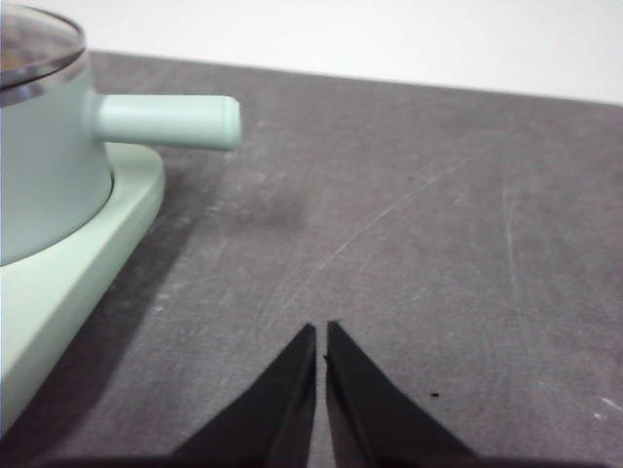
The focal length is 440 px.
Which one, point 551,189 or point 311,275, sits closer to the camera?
point 311,275

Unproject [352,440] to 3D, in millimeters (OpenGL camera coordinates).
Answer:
(6, -39, -83)

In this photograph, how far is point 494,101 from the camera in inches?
25.12

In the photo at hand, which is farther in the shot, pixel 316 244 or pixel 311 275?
pixel 316 244

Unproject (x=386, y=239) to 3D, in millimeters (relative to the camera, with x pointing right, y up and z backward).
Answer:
(55, -6, -358)

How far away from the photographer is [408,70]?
665 millimetres

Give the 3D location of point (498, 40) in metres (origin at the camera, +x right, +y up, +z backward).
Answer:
(0.255, 0.273, -0.628)

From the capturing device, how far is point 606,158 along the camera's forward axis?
0.51 metres

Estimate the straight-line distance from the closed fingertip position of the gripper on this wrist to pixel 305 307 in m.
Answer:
0.17

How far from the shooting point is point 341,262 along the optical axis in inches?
13.06

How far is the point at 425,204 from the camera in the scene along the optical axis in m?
0.41

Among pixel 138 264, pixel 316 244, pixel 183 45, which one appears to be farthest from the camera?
pixel 183 45

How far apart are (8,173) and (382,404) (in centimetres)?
21.0

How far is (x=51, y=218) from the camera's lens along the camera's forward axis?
0.772 feet

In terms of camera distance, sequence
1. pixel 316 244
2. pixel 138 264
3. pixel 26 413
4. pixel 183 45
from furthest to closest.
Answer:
pixel 183 45 > pixel 316 244 > pixel 138 264 > pixel 26 413

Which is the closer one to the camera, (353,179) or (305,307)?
(305,307)

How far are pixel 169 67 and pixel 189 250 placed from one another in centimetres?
42.4

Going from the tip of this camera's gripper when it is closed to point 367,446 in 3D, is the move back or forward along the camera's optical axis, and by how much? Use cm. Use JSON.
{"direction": "back", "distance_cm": 5.4}

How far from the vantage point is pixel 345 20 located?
63.3cm

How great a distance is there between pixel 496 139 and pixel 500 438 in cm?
39.3

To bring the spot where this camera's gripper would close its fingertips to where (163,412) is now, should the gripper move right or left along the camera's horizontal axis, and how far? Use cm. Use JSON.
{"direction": "left", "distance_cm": 8.1}

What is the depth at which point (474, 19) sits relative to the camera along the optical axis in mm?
616

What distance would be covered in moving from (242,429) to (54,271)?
0.20 metres

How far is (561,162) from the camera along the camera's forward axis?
497 millimetres

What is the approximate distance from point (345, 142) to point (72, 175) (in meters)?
0.31

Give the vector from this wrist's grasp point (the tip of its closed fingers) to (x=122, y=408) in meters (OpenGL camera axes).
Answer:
(-0.103, -0.061, -0.104)

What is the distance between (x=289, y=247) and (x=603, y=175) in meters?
0.36
